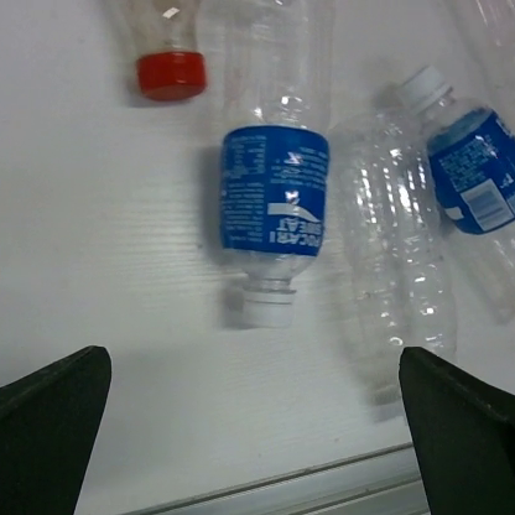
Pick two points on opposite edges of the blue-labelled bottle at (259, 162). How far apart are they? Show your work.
True size ≈ 6.1 cm
Endpoints: (221, 162), (328, 164)
Size in pixels = sqrt((328 - 221)^2 + (164 - 162)^2) = 107 px
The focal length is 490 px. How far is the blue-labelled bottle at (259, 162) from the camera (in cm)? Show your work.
Distance from the camera = focal length * true size / size in pixels = 490 * 6.1 / 107 = 27.9 cm
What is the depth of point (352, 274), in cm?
34.8
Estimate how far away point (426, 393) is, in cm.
12.5
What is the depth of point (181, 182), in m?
0.303
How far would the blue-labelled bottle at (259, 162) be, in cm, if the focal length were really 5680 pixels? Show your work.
Distance from the camera = focal length * true size / size in pixels = 5680 * 6.1 / 107 = 323.8 cm
